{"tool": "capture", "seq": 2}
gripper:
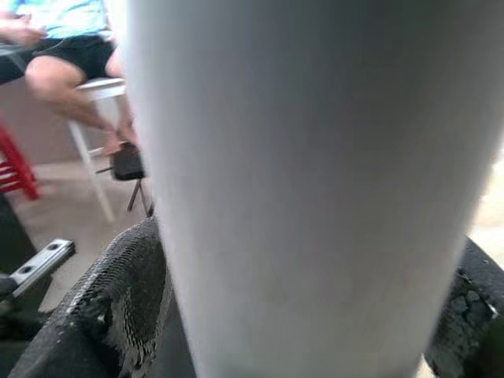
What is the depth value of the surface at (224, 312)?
Along the camera's viewing axis, the surface at (224, 312) is 5.6 centimetres out.
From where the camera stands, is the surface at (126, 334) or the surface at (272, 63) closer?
For the surface at (126, 334) versus the surface at (272, 63), closer to the camera is the surface at (272, 63).
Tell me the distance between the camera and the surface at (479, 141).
The distance between the camera and the surface at (479, 141) comes out to 4.6 centimetres.
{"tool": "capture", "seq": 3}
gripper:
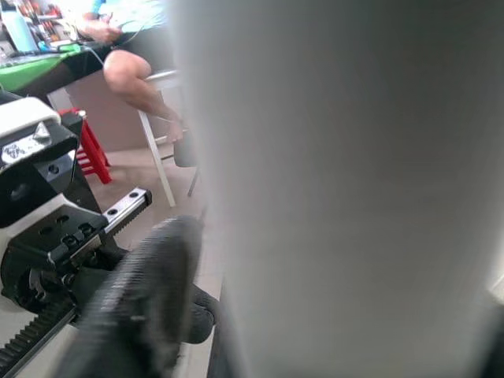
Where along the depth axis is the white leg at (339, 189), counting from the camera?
The white leg at (339, 189) lies at roughly 4.5 centimetres from the camera.
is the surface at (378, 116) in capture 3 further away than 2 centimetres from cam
Yes.
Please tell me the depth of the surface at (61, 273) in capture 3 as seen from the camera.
From where the picture was taken, the surface at (61, 273) in capture 3 is about 15.3 centimetres away.
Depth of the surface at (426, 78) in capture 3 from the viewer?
The distance between the camera and the surface at (426, 78) in capture 3 comes out to 3.9 centimetres.
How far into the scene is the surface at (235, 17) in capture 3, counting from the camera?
The surface at (235, 17) in capture 3 appears at a camera distance of 3.7 centimetres.
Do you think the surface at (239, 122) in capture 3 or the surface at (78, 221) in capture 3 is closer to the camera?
When the surface at (239, 122) in capture 3 and the surface at (78, 221) in capture 3 are compared by distance to the camera, the closer is the surface at (239, 122) in capture 3.
